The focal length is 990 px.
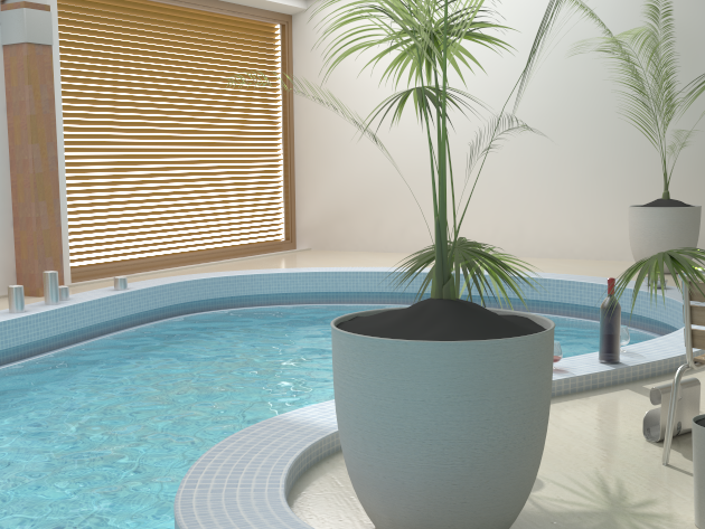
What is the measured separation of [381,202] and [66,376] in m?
6.54

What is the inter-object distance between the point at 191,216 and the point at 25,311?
4.55 m

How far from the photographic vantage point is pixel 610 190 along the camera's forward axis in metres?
11.0

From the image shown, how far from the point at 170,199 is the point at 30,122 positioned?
2.95 meters

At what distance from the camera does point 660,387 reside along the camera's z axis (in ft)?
13.1

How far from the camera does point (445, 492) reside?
2.75 m

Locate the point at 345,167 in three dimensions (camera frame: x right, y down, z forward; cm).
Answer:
(-10, -123, 1265)

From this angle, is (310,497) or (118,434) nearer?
(310,497)

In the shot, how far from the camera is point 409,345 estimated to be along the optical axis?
8.84ft

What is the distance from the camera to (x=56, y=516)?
152 inches

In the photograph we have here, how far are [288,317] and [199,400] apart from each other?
3227 millimetres

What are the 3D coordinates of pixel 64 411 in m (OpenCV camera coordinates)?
(-1.65, 0.84, 5.57)

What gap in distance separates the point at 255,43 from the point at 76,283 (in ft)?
15.1

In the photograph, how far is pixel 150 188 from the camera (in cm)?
1096

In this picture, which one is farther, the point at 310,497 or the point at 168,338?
the point at 168,338

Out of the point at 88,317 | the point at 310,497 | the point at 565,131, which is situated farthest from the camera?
the point at 565,131

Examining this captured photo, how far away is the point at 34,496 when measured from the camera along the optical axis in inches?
162

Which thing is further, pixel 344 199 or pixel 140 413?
pixel 344 199

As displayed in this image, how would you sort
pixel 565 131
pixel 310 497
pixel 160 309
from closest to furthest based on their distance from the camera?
pixel 310 497 → pixel 160 309 → pixel 565 131

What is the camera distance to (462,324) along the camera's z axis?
2.84 m

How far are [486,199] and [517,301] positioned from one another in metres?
2.75

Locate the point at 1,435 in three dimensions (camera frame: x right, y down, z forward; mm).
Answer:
(-1837, 896, 5051)

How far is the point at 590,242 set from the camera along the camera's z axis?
1120cm
